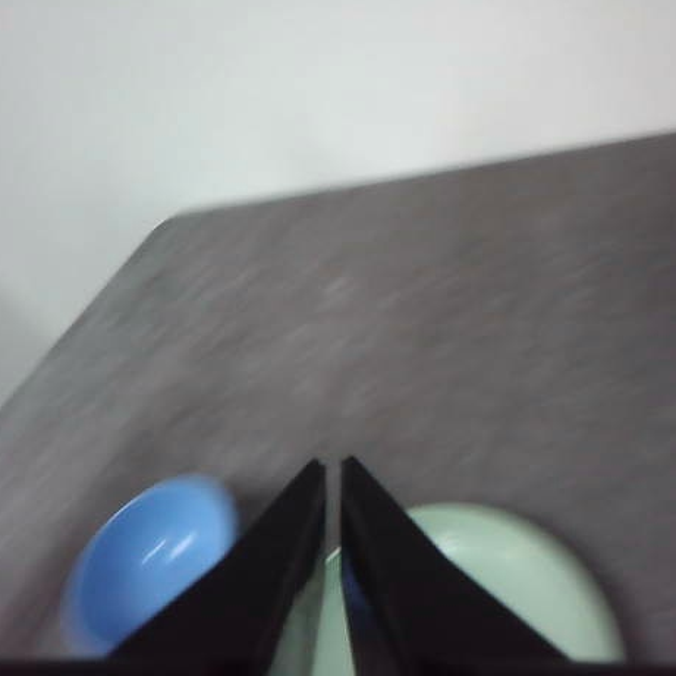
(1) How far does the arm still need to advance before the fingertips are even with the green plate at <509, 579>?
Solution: Still 8.4 inches.
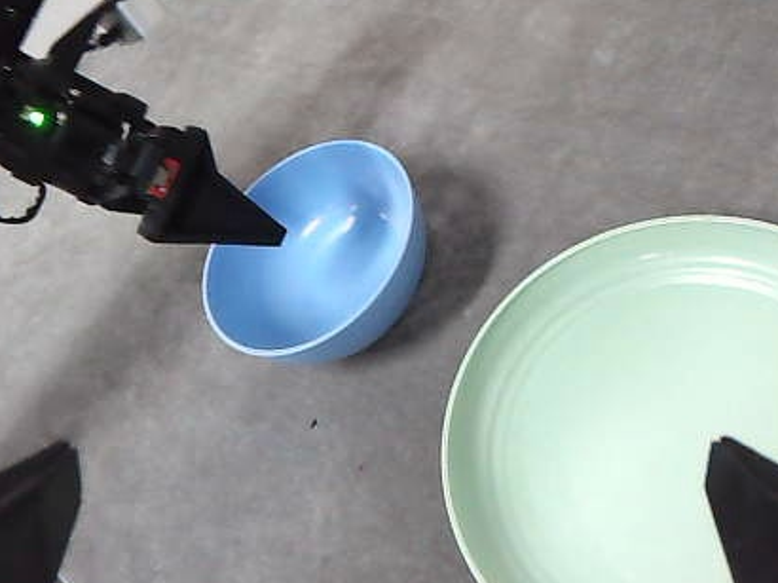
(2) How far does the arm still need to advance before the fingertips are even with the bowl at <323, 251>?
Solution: Still 15.1 inches.
